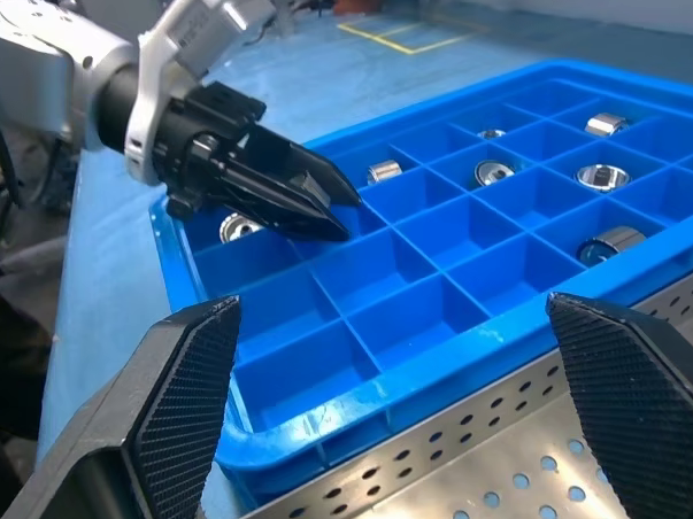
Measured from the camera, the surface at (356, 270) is 10.6 inches away.
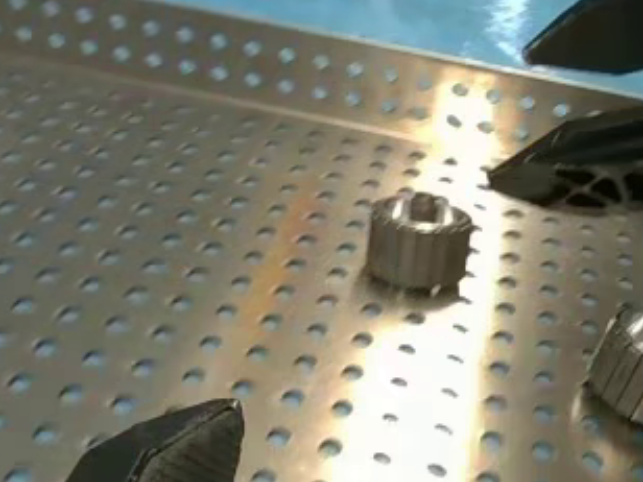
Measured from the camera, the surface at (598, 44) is 11.1 inches away.
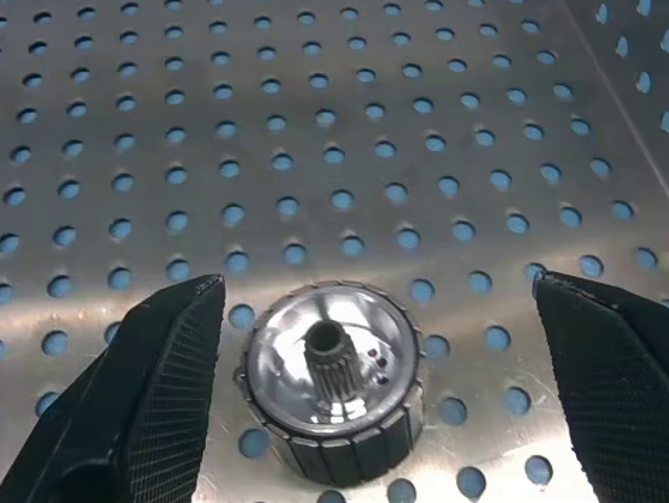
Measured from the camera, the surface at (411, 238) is 6.4 inches away.
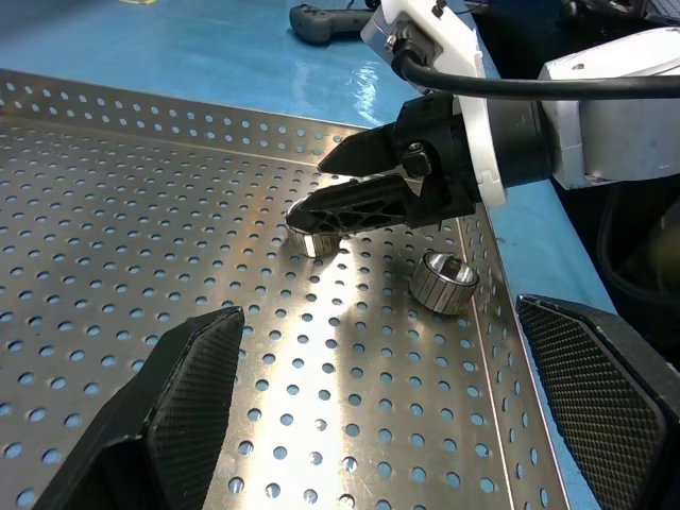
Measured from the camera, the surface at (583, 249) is 11.6 inches away.
